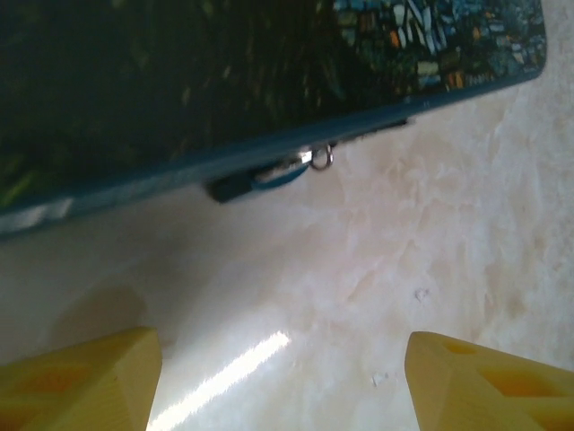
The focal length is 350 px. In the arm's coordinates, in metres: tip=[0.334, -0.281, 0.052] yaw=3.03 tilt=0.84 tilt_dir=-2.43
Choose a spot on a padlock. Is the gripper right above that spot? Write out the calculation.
Padlock: at (260, 180)
Going straight down, the gripper lands at: (219, 326)
Gap right in the picture ≈ -0.003 m
Gap up in the picture ≈ 0.046 m
Picture right, in the arm's axes = (cos(yaw), sin(yaw)) = (cos(3.03), sin(3.03)) = (-0.994, 0.111)
Picture up, in the arm's axes = (-sin(yaw), cos(yaw)) = (-0.111, -0.994)
Move = gap right * picture right + gap up * picture up = -0.003 * (-0.994, 0.111) + 0.046 * (-0.111, -0.994) = (-0.002, -0.046) m
New position = tip + move = (0.334, -0.281) + (-0.002, -0.046) = (0.332, -0.327) m
Distance to move = sqrt((-0.002)^2 + (-0.046)^2) = 0.046 m
Lined up (within 0.02 m)? 0.046 >= 0.02, so no
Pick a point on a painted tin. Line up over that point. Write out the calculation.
Painted tin: at (430, 36)
Going straight down, the gripper lands at: (219, 326)
Gap right in the picture ≈ 0.008 m
Gap up in the picture ≈ 0.069 m
Picture right, in the arm's axes = (cos(yaw), sin(yaw)) = (cos(3.03), sin(3.03)) = (-0.994, 0.111)
Picture up, in the arm's axes = (-sin(yaw), cos(yaw)) = (-0.111, -0.994)
Move = gap right * picture right + gap up * picture up = 0.008 * (-0.994, 0.111) + 0.069 * (-0.111, -0.994) = (-0.016, -0.068) m
New position = tip + move = (0.334, -0.281) + (-0.016, -0.068) = (0.318, -0.349) m
Distance to move = sqrt((-0.016)^2 + (-0.068)^2) = 0.070 m
Lined up before the move (within 0.02 m)? 0.070 >= 0.02, so no
